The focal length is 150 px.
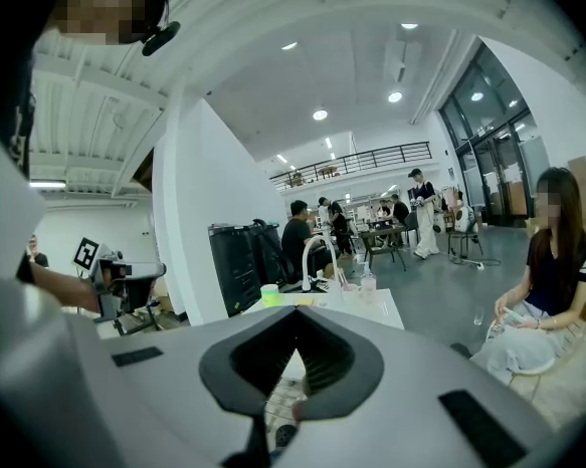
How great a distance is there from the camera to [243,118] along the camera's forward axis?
529.0cm

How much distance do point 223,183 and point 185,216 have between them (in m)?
1.701

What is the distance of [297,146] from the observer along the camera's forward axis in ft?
23.060

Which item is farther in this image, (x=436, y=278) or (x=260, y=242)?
(x=260, y=242)

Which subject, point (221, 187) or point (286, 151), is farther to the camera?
point (286, 151)

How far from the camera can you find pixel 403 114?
462.4cm

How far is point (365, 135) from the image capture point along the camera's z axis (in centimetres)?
575.6

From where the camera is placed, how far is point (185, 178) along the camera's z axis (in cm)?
98.0

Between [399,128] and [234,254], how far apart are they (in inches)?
316.07

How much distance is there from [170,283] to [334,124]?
25.472 feet

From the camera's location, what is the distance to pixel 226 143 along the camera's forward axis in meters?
2.743

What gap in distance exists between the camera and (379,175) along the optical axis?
543.1 cm

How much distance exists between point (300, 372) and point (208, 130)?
335.0 cm

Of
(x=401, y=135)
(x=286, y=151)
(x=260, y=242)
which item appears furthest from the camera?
(x=286, y=151)

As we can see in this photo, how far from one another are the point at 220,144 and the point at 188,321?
9.841 ft

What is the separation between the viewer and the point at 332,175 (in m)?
6.760

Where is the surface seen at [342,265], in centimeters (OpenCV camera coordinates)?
(96.3, 62.3, 284.9)

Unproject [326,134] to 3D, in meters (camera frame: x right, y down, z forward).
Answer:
(1.522, -4.714, 6.282)

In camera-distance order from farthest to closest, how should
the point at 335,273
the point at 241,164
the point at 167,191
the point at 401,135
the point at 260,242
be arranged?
the point at 401,135 → the point at 241,164 → the point at 260,242 → the point at 167,191 → the point at 335,273

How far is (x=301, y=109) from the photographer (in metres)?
5.245

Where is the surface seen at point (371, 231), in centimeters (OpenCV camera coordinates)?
(111.5, -3.6, 200.4)

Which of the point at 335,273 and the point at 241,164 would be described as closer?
the point at 335,273

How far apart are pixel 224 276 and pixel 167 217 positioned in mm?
783
